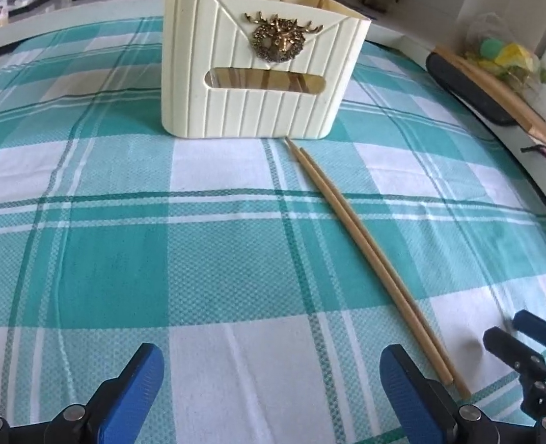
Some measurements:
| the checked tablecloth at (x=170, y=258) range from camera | 178 mm |
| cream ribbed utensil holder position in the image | (x=263, y=74) |
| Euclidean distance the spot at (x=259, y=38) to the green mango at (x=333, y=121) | not in view |
